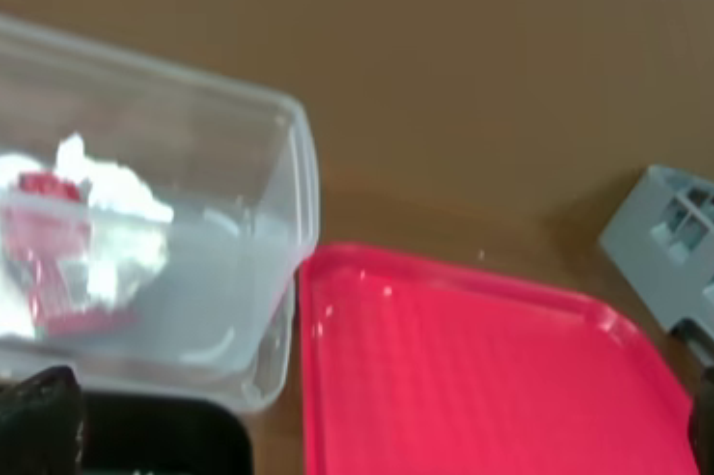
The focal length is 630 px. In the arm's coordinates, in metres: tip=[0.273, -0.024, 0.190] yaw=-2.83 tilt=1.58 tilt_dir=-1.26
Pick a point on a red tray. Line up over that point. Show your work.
Red tray: pixel (496, 398)
Where the gripper would land: below the picture
Offset right in the picture ≈ 0.149 m
Offset up in the picture ≈ 0.239 m
Picture right, in the arm's axes = (cos(yaw), sin(yaw)) = (cos(-2.83), sin(-2.83)) = (-0.952, -0.307)
Picture up, in the arm's axes = (-sin(yaw), cos(yaw)) = (0.307, -0.952)
Move = offset right × picture right + offset up × picture up = 0.149 × (-0.952, -0.307) + 0.239 × (0.307, -0.952) = (-0.068, -0.273) m
New position = tip + move = (0.273, -0.024) + (-0.068, -0.273) = (0.205, -0.297) m
Distance to move = √((-0.068)² + (-0.273)²) = 0.281 m
Lined up before moving (within 0.02 m)? 0.281 ≥ 0.02, so no
